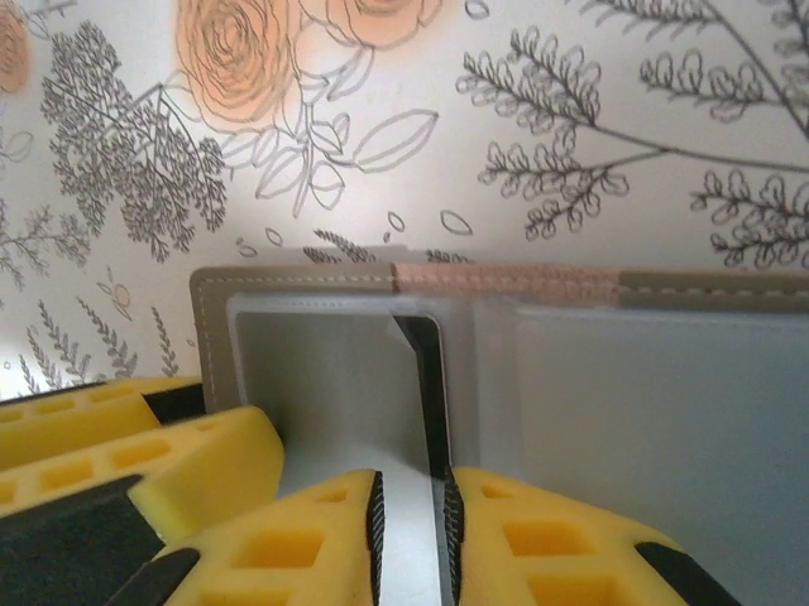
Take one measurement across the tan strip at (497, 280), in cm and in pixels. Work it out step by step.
Physical size ≈ 4.4 cm
Edges: (393, 273), (618, 289)
Size in pixels = √((618 - 393)² + (289 - 273)²) = 226 px
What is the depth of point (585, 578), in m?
0.058
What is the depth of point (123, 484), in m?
0.080
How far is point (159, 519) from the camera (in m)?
0.081
